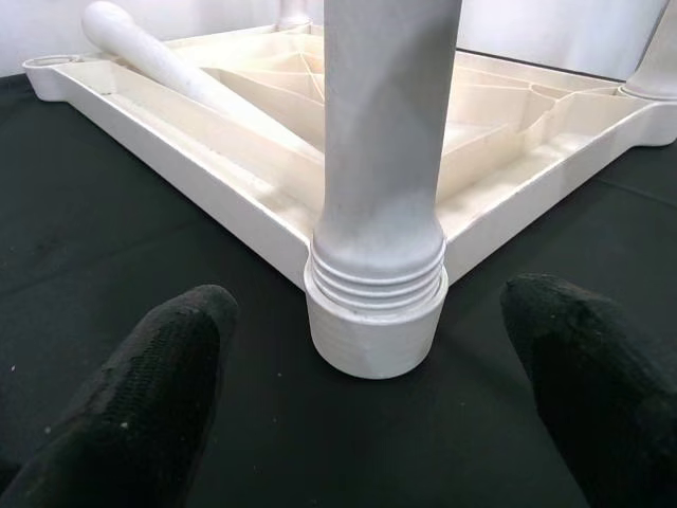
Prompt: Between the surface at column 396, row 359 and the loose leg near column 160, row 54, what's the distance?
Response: 32 centimetres

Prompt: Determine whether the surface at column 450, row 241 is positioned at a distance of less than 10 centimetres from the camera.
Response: No

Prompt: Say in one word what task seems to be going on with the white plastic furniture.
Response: Assembly

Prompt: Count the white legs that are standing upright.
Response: Three legs

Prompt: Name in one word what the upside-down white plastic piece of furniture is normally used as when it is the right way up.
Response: Table

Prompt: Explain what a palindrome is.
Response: A palindrome is a word or phrase that reads the same forwards and backwards, such as "level".

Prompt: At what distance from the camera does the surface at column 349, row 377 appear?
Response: 16 centimetres

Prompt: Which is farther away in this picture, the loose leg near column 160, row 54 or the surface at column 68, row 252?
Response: The loose leg near column 160, row 54

